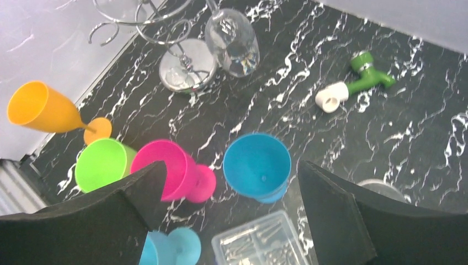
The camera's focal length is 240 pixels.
Prompt: In this view, are the fingertips located to the left of the blue cup at pixel (257, 157)? (yes/no)
Response: yes

Prompt: Which horizontal direction does the pink cup at pixel (190, 179) take toward the green cup at pixel (104, 161) in this image, right or left?
Response: left

Prompt: Would the fingertips overshoot the green cup at pixel (104, 161) if the gripper advanced 300 millimetres? (yes/no)
Response: yes

